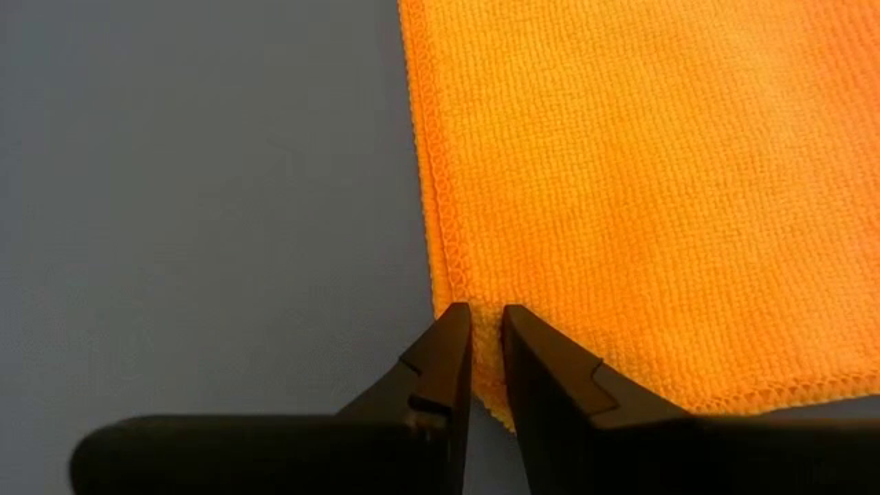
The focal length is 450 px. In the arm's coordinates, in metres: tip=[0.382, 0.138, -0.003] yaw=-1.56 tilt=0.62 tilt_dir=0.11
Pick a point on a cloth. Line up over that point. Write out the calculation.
Cloth: pixel (649, 129)
Spot straight below the gripper: (485, 325)
Error right in the picture ≈ 0.045 m
Error up in the picture ≈ 0.051 m
Picture right, in the arm's axes = (cos(yaw), sin(yaw)) = (cos(-1.56), sin(-1.56)) = (0.011, -1.000)
Picture up, in the arm's axes = (-sin(yaw), cos(yaw)) = (1.000, 0.011)
Move = error right * picture right + error up * picture up = 0.045 * (0.011, -1.000) + 0.051 * (1.000, 0.011) = (0.051, -0.044) m
Target = tip + move = (0.382, 0.138) + (0.051, -0.044) = (0.433, 0.094) m
Distance to move = sqrt(0.051^2 + (-0.044)^2) = 0.067 m
Lined up already (within 0.02 m)? 0.067 >= 0.02, so no
